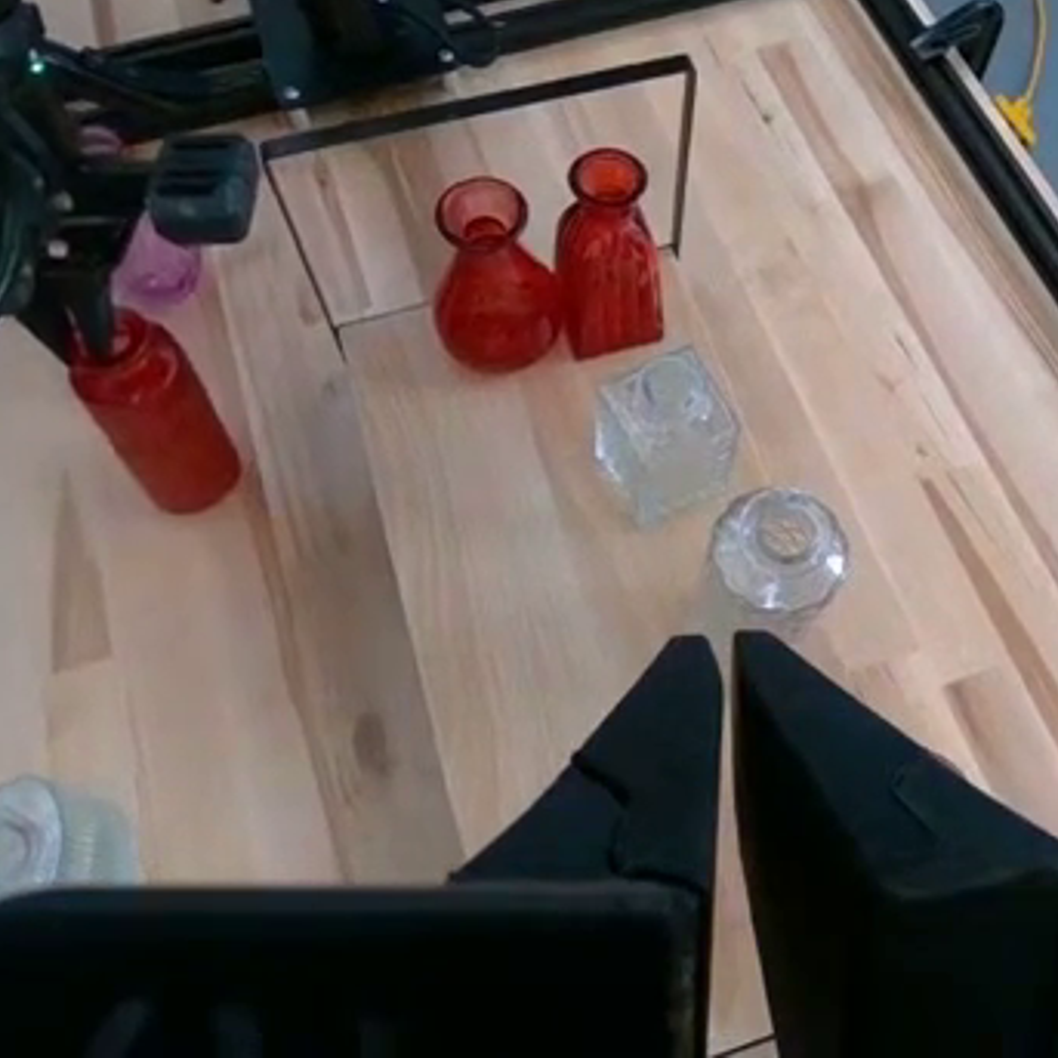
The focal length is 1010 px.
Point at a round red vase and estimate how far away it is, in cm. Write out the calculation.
Position in the image: (146, 396)
Endpoints: (112, 445), (200, 384)
Apparent span = √((200 − 112)² + (445 − 384)²) = 107 px
Actual span ≈ 5.2 cm
Distance from the camera = focal length × actual span ÷ apparent span = 1010 × 5.2 ÷ 107 = 49.1 cm
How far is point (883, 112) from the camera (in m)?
0.69
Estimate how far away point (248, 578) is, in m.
0.54
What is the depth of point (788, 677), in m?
0.09
